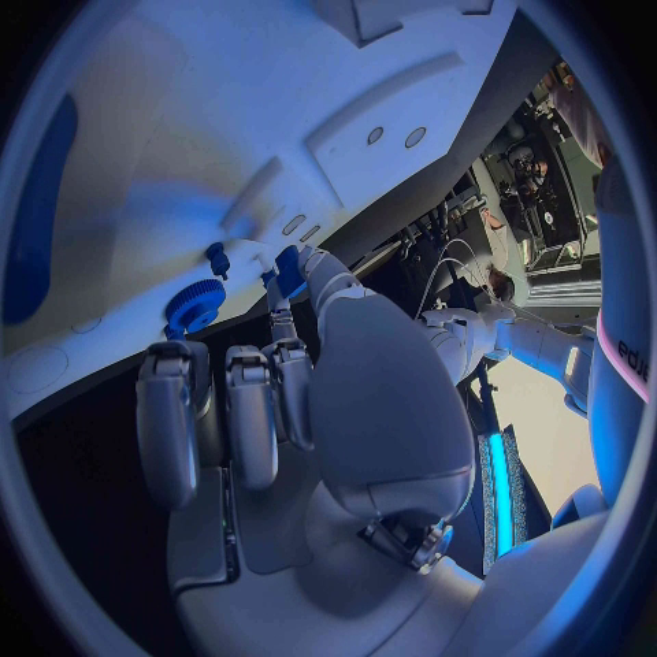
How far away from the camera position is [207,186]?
0.07m

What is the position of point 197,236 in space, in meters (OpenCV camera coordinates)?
(-0.077, -0.045, 0.093)

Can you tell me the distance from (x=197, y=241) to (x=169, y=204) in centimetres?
3.8

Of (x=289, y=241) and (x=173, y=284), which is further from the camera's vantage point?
(x=289, y=241)

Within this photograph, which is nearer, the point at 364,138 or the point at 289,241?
the point at 364,138

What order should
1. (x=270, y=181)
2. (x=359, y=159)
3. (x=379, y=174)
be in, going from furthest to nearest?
(x=379, y=174) > (x=359, y=159) > (x=270, y=181)

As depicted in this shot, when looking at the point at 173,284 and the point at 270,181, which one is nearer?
the point at 270,181

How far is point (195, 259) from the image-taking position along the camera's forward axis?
109 millimetres

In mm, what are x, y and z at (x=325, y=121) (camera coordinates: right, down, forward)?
(1, -88, 75)

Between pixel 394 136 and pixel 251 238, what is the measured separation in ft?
0.39

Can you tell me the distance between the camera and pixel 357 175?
5.09 inches

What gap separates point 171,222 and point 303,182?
0.08m

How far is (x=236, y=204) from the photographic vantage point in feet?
0.30

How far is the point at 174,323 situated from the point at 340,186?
17.3cm

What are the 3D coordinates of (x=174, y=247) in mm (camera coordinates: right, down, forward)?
(-88, -38, 84)

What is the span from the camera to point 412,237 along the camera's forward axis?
1.13 m

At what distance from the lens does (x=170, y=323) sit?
133 millimetres

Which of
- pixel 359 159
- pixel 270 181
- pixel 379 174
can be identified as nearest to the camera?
pixel 270 181

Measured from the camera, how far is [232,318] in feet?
0.97

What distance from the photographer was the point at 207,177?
0.07 metres

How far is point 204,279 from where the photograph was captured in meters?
0.14

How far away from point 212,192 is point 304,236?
0.11m
